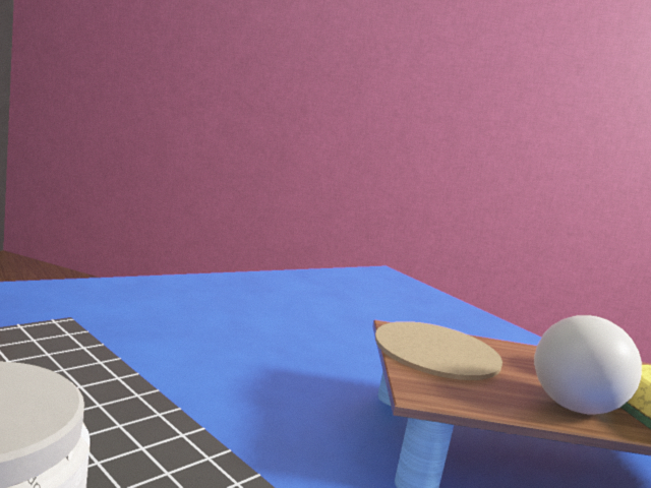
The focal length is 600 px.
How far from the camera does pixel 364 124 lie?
112.93 inches

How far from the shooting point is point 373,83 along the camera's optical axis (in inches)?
111.15

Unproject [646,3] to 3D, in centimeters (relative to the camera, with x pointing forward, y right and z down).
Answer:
(246.2, 128.2, -96.3)

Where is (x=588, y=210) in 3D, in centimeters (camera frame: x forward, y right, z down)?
(265.6, 113.7, -14.4)

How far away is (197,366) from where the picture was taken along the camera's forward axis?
21.07 inches

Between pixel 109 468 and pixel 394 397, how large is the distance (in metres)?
0.187

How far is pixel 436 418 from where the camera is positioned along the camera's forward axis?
39.0 centimetres

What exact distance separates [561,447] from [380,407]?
0.498ft

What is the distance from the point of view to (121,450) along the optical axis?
0.393m

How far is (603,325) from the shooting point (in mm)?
407

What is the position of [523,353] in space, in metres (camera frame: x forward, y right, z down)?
(0.521, 0.168, 0.093)

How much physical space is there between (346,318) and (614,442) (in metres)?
0.367

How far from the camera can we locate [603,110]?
257.1 cm

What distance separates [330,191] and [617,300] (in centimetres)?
138.4

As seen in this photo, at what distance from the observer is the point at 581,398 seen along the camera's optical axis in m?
0.399

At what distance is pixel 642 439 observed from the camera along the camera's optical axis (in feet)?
1.317

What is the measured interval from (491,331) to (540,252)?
211.6cm

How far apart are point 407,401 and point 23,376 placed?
0.234m
